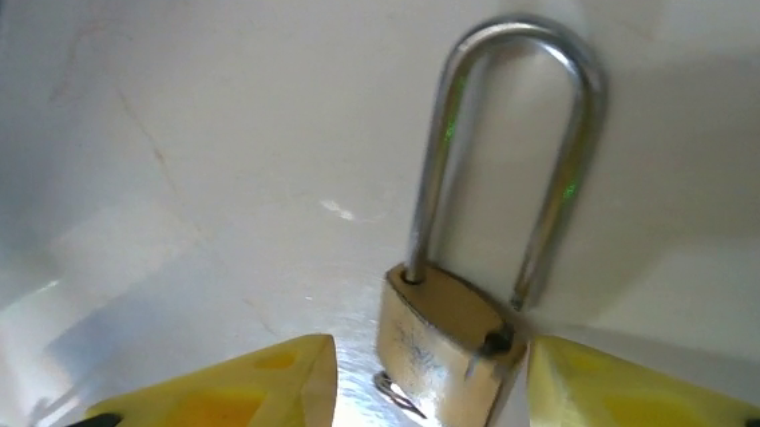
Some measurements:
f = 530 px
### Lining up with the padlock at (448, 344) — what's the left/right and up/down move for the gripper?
right by 0.003m, then up by 0.006m

